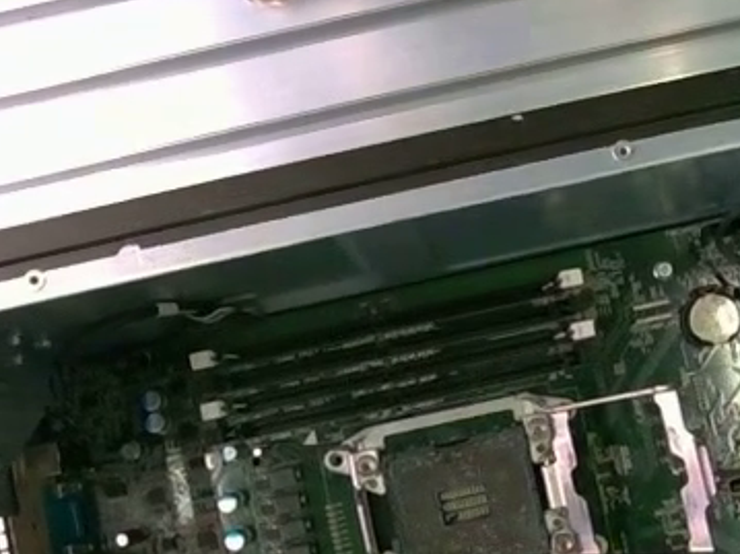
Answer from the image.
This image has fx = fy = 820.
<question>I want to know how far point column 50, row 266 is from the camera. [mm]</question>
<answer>195 millimeters</answer>
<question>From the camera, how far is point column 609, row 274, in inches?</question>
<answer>12.9 inches</answer>
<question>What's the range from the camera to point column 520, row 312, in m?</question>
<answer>0.326 meters</answer>
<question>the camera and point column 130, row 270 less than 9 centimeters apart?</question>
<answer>no</answer>
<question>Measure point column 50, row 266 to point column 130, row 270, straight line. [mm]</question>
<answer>19 millimeters</answer>
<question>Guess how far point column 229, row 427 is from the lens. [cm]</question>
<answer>33.1 centimeters</answer>
